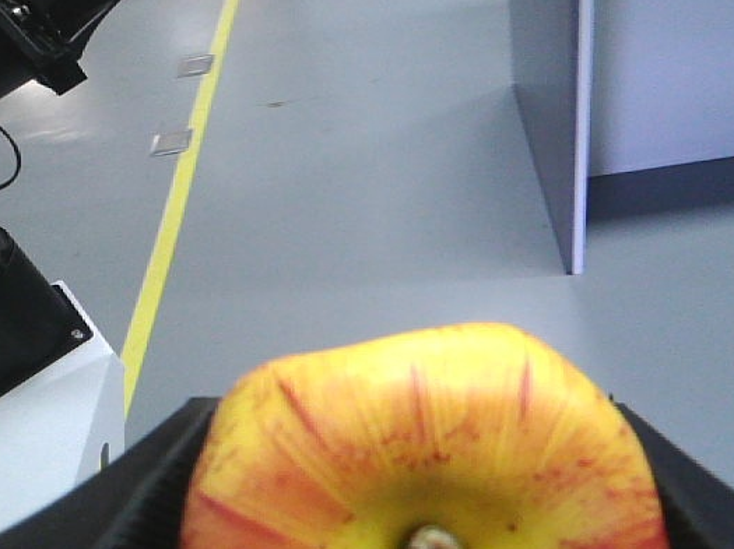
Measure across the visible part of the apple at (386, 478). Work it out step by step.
True span ≈ 5.9 cm
Edges: (193, 478), (652, 478)
Apparent span = 652 - 193 = 459 px
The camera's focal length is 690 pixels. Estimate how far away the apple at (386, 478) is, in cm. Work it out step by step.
Distance = focal length * true span / apparent span = 690 * 5.9 / 459 = 8.9 cm
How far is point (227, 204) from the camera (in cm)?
190.1
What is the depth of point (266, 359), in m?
1.511
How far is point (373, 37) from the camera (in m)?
2.407
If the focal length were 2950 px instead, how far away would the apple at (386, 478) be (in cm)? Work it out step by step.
Distance = focal length * true span / apparent span = 2950 * 5.9 / 459 = 37.9 cm
